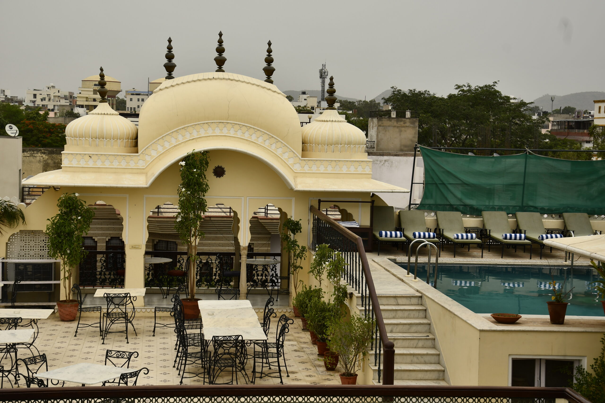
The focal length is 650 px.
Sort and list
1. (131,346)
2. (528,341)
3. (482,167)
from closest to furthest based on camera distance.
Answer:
1. (528,341)
2. (131,346)
3. (482,167)

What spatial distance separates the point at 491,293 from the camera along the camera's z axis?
1287 centimetres

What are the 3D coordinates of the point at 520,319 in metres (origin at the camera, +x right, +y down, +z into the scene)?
(3.12, 1.70, 9.30)

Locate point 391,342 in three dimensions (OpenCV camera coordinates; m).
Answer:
(1.12, 1.77, 8.16)

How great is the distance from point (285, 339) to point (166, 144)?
4747 mm

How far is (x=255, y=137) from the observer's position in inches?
542

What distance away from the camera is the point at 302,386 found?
5.21 meters

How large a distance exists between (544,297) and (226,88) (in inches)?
305

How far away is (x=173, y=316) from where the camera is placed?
40.0ft

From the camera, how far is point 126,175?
13703 millimetres

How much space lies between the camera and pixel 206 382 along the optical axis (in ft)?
32.5

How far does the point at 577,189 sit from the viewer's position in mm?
17844

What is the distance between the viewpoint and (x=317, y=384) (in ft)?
17.4

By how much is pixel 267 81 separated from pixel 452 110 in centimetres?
3654

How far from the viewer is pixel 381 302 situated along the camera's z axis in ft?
35.7

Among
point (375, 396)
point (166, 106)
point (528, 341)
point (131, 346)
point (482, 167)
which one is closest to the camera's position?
point (375, 396)

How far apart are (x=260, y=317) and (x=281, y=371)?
11.9ft

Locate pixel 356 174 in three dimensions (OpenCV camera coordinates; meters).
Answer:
(1.21, -0.62, 14.66)

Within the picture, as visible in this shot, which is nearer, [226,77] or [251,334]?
[251,334]

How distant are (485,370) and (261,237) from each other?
21.1m

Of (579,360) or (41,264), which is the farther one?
(41,264)

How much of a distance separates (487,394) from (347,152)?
9975 millimetres
